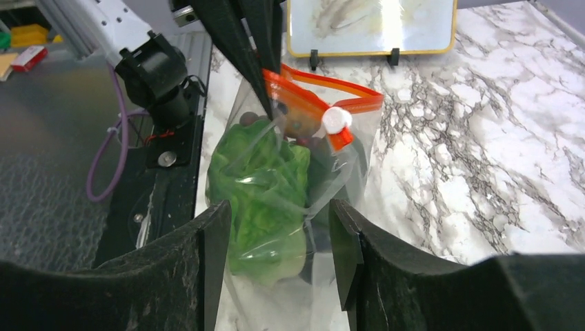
Judging from the image, how far is the surface at column 534, row 263 from the surface at column 499, row 141?
[a] 29 inches
[b] 20 inches
=> [b]
Tell me the distance from the viewpoint to the surface at column 381, row 139.
[a] 64 inches
[b] 121 inches
[c] 34 inches
[d] 18 inches
=> [d]
Let me check the distance from the surface at column 169, row 36 to the surface at column 206, row 222.
[a] 15 inches
[b] 4 inches
[c] 8 inches
[d] 28 inches
=> [d]
I'd like the distance from the camera to the surface at column 499, row 141.
[a] 27 inches
[b] 17 inches
[c] 11 inches
=> [b]
Tell me how far into the scene the surface at column 169, row 36 sits, measured from the camera.
[a] 49 inches
[b] 8 inches
[c] 27 inches
[d] 15 inches
=> [c]
Checking: how far is the surface at column 206, row 222 from my camera right now?
[a] 4 inches
[b] 7 inches
[c] 18 inches
[d] 11 inches
=> [a]
What's the depth of the surface at column 296, row 310 in this frame?
[a] 6 inches
[b] 13 inches
=> [b]
Find the real distance, not the image one, between the surface at column 296, row 310 and the surface at column 403, row 98.
[a] 67 inches
[b] 32 inches
[c] 15 inches
=> [c]
